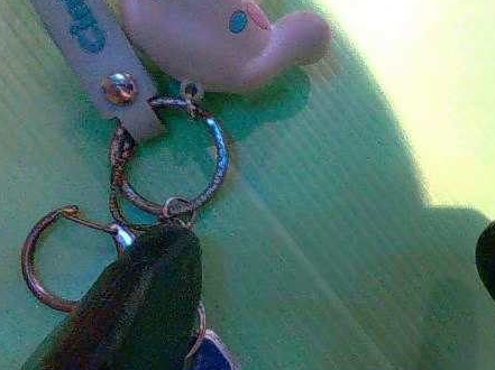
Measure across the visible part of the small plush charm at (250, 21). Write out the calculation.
Physical size: about 4.2 cm
Edge pixels: (124, 21), (326, 21)
Size in the image = 326 - 124 = 202 px
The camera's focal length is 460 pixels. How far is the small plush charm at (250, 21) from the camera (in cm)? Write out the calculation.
Distance from the camera = focal length * physical size / size in the image = 460 * 4.2 / 202 = 9.6 cm
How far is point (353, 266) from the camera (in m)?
0.110
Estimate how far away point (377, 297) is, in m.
0.110
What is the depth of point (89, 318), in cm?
6.5
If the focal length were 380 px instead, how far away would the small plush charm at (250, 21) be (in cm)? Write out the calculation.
Distance from the camera = focal length * physical size / size in the image = 380 * 4.2 / 202 = 7.9 cm
